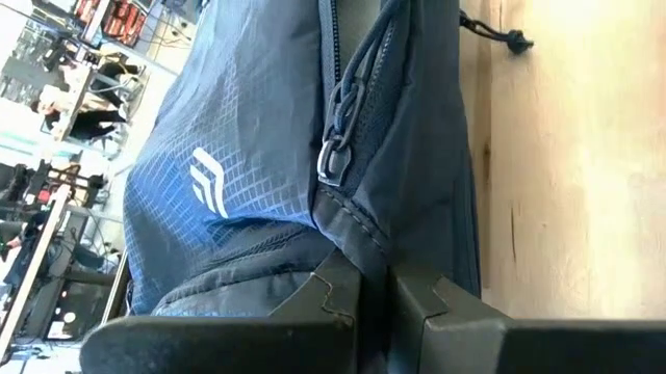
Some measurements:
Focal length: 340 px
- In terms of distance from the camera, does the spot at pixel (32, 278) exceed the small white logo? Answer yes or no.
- yes
